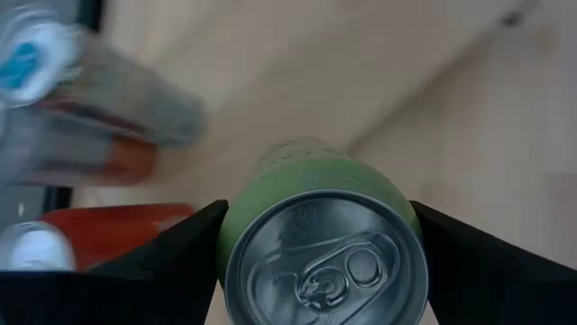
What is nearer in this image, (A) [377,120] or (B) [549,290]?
(B) [549,290]

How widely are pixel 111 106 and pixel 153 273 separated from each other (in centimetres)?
14.7

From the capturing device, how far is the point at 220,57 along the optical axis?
26.1 centimetres

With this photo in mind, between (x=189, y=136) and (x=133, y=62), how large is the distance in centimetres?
8.1

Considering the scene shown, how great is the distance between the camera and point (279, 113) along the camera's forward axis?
244 mm

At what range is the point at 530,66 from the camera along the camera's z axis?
0.794ft

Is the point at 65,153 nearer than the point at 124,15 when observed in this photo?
Yes

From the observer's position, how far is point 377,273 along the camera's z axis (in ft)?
0.244

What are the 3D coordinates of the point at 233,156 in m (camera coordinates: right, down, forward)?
(-0.050, -0.008, 0.251)

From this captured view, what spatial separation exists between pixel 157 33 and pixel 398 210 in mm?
350

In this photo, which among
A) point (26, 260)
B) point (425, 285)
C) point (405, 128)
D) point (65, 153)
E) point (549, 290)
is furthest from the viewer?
point (405, 128)

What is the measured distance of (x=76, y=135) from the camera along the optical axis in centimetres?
18.3

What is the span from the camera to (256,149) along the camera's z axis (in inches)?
9.71

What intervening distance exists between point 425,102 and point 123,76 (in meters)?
0.236

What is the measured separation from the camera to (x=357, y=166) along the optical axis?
3.20 inches

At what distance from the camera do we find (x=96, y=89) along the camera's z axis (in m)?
0.156

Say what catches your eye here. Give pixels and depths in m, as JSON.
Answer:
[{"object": "pale green can", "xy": [321, 225], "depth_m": 0.073}]

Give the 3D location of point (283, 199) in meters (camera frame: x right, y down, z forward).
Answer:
(-0.002, 0.008, 0.072)
